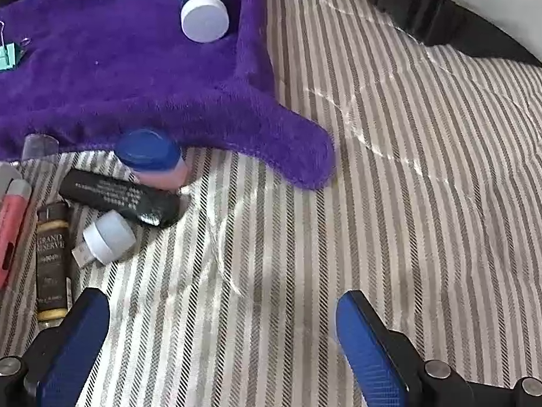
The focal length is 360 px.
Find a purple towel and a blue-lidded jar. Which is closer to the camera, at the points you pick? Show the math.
Purple towel: at (109, 63), depth ~ 27.5 cm
Blue-lidded jar: at (152, 156), depth ~ 18.1 cm
Depths: 18.1 < 27.5
Answer: blue-lidded jar
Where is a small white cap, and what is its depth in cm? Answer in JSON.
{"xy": [204, 17], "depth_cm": 24.4}
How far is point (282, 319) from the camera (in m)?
0.16
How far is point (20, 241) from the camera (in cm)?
21.1
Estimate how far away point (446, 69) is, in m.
0.22
